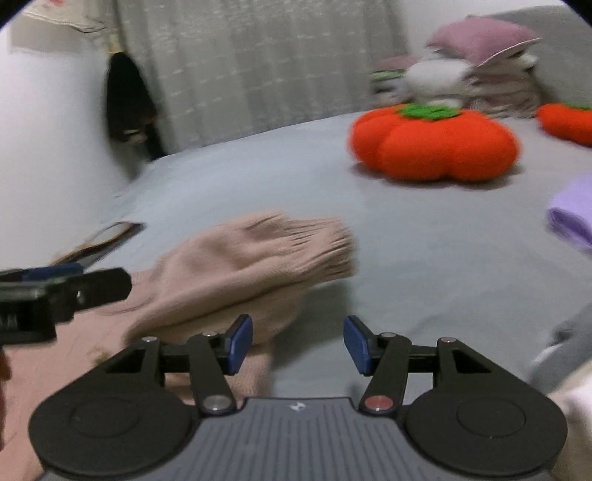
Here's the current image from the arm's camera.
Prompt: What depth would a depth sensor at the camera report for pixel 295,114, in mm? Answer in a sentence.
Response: The depth is 2097 millimetres.

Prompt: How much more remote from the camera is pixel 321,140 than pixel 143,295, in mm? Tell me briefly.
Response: About 543 millimetres.

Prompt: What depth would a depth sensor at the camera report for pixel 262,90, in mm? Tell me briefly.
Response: Maybe 1964 millimetres.

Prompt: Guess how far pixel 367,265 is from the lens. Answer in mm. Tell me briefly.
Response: About 291 millimetres.

